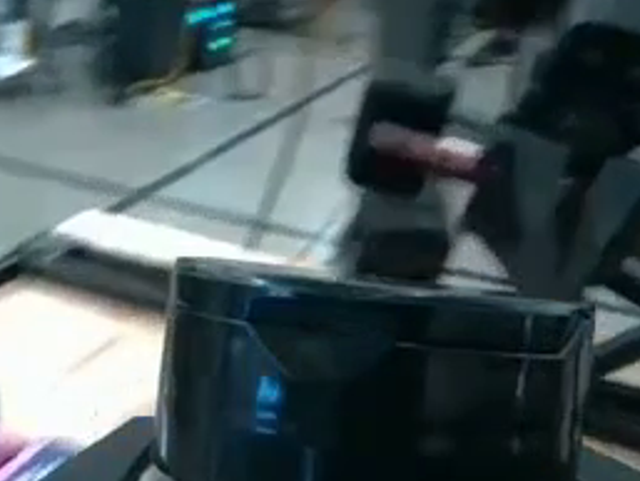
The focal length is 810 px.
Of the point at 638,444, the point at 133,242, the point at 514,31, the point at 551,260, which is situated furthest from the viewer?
the point at 133,242

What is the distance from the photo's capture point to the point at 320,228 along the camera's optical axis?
3297 mm

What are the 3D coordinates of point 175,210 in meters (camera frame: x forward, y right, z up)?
(3.291, -0.595, 0.118)

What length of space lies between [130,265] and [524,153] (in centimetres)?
56.1

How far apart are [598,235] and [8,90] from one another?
464.3 cm

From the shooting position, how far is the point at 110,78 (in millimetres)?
4704

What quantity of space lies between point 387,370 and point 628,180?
28.6 centimetres

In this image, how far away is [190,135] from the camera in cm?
418.9

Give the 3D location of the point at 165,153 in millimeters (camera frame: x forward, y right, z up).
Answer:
(3906, -752, 415)

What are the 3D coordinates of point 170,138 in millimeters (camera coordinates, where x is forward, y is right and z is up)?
(4115, -766, 512)

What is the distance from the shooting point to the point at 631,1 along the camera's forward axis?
0.320 meters

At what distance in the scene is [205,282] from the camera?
0.078 metres

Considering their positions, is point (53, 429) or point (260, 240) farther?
point (260, 240)

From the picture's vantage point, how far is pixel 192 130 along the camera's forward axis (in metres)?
4.280

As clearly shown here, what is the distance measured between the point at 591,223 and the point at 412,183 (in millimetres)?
82

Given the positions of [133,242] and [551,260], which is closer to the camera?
[551,260]

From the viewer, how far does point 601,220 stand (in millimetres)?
328

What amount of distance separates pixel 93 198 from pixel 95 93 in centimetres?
159.4

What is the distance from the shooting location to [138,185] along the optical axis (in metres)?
3.493

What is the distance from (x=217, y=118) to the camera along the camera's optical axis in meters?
4.515

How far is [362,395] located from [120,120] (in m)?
4.385

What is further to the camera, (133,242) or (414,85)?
(133,242)

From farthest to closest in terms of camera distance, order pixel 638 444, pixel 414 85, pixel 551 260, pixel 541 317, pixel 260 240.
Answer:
pixel 260 240 → pixel 638 444 → pixel 414 85 → pixel 551 260 → pixel 541 317
